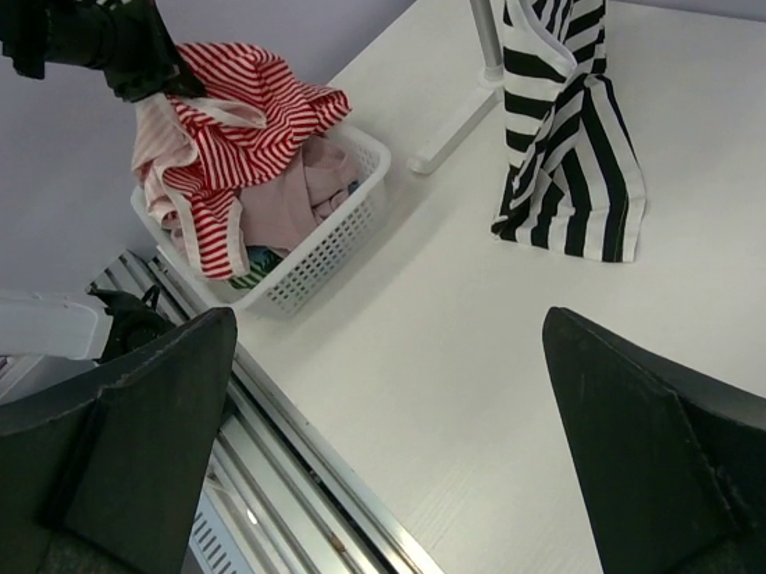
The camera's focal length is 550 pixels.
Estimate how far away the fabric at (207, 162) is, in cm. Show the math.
True size ≈ 23.2 cm
Endpoints: (167, 227), (276, 55)
Size in pixels = √((276 - 167)² + (227 - 55)²) = 204 px
Distance = focal length × true size / size in pixels = 550 × 23.2 / 204 = 62.5 cm
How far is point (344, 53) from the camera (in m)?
0.996
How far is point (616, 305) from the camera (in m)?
0.524
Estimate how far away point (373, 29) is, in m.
1.015
